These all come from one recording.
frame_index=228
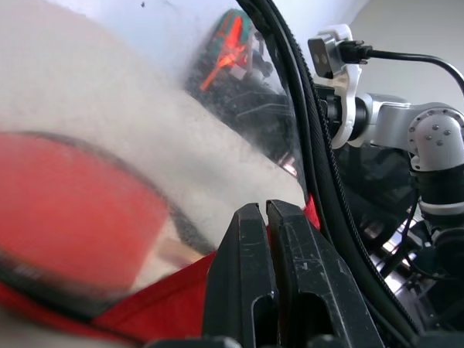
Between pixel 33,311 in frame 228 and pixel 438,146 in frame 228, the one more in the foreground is pixel 33,311 in frame 228.
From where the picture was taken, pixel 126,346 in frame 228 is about 6 inches away.
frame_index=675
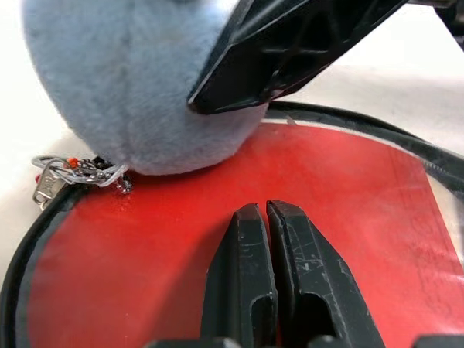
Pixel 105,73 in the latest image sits 3 inches from the camera.
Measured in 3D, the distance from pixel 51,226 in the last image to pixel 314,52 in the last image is 4 inches.
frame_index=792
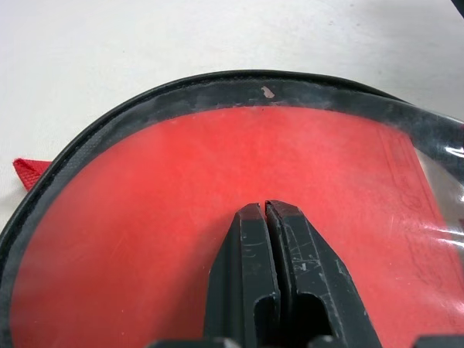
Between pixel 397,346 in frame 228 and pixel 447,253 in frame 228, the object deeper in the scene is pixel 447,253 in frame 228.
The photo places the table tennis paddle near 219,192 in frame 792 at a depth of 5 inches.
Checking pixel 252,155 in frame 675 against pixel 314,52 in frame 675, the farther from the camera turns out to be pixel 252,155 in frame 675.
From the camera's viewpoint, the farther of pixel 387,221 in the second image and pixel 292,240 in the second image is pixel 387,221 in the second image.
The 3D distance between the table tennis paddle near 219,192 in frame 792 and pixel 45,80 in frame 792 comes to 6 inches.
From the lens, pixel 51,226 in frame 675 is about 4 inches away.
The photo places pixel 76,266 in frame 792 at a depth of 4 inches.
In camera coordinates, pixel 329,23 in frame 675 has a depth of 3 inches.
